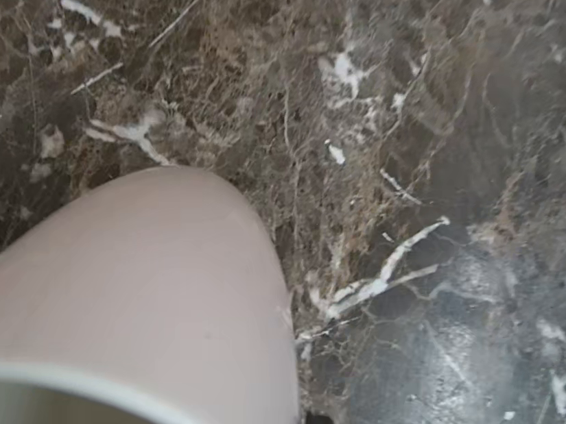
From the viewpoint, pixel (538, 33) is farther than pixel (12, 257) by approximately 0.194 m.
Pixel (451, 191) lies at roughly 0.252 m from the camera.
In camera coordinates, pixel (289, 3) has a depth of 0.262 m.
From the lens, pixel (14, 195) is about 0.225 m away.
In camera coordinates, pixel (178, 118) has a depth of 0.241 m.
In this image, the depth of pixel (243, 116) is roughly 0.246 m.
